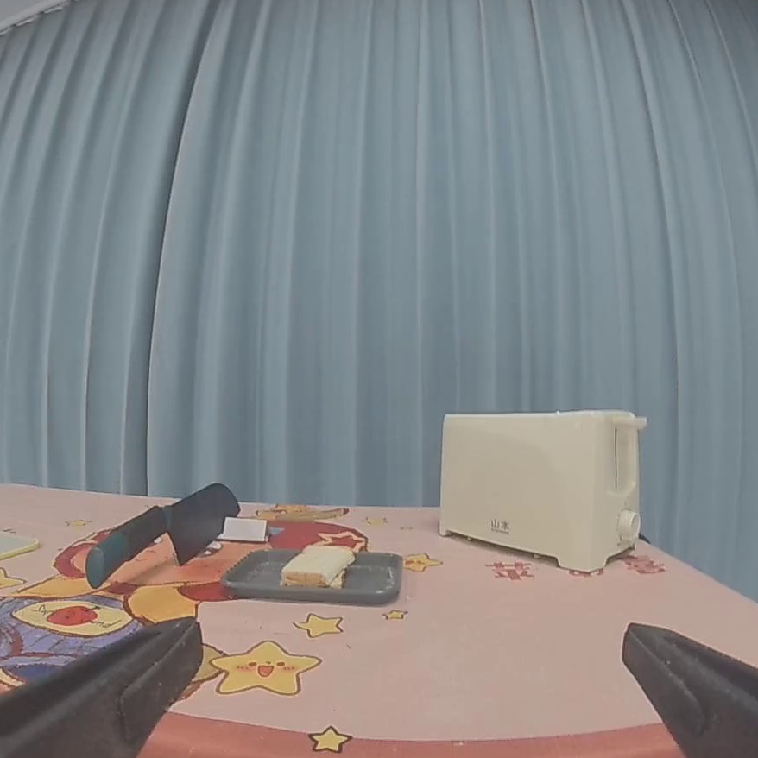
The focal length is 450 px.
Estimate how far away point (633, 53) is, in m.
1.235
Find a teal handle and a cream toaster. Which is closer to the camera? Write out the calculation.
Teal handle: at (151, 533), depth ≈ 36.6 cm
Cream toaster: at (539, 486), depth ≈ 46.2 cm
Comparison: 36.6 < 46.2
Closer: teal handle
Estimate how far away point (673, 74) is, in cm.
123.7
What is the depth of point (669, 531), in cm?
122.8
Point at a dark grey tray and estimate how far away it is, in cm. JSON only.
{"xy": [251, 579], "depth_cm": 37.6}
